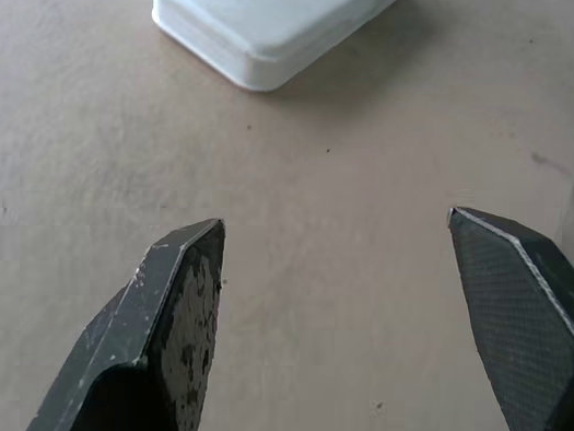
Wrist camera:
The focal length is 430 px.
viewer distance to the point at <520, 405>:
7.0 cm
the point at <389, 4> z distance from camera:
31.5 cm
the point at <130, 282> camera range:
6.9 cm
